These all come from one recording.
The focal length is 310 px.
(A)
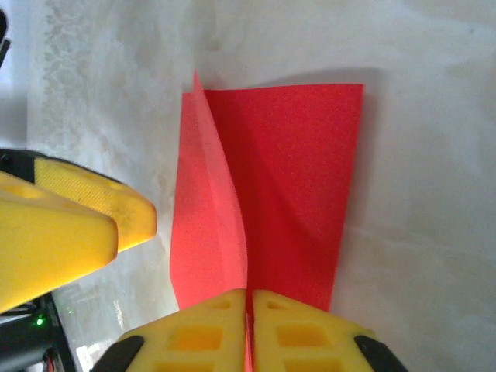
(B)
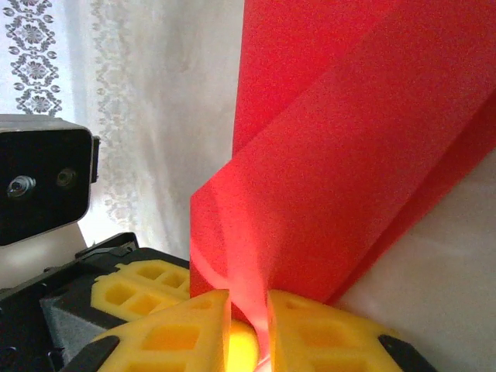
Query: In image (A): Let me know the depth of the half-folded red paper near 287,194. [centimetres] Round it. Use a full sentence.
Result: The distance from the camera to the half-folded red paper near 287,194 is 10 centimeters.
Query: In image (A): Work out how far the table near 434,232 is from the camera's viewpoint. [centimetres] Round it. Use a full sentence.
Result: The estimated depth of the table near 434,232 from the camera is 7 centimeters.
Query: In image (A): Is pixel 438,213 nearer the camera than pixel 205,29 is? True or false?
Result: True.
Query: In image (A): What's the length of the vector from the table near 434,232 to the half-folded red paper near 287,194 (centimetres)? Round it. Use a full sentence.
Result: As the crow flies, the table near 434,232 to the half-folded red paper near 287,194 is 4 centimeters.
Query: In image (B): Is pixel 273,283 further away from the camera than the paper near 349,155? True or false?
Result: True.
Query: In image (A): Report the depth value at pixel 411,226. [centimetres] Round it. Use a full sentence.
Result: The z-distance from the camera to pixel 411,226 is 8 centimeters.
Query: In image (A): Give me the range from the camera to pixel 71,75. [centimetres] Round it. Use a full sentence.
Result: The estimated depth of pixel 71,75 from the camera is 29 centimeters.
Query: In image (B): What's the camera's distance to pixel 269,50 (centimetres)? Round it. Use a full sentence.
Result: The distance between the lens and pixel 269,50 is 9 centimeters.
